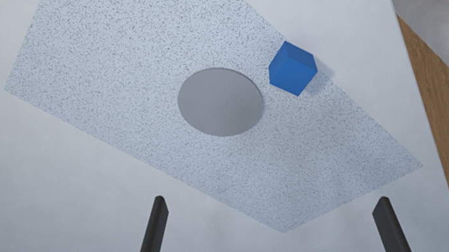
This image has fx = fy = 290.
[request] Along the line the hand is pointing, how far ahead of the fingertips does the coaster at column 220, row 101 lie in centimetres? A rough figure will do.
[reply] 19 centimetres
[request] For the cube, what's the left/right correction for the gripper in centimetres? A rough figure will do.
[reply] 3 centimetres right
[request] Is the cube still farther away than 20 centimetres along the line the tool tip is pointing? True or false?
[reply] false
